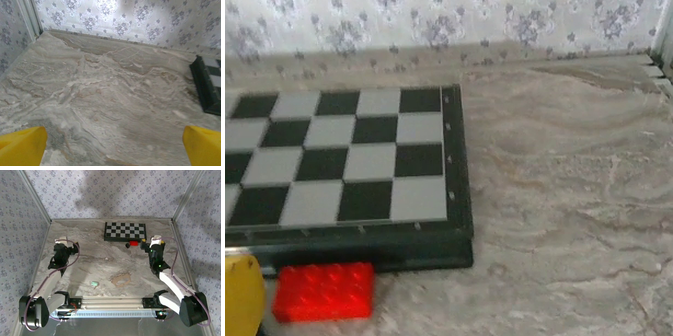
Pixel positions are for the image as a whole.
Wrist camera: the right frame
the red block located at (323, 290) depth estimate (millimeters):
287
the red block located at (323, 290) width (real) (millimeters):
36
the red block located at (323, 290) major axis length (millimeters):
67
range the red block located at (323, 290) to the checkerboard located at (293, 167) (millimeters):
108
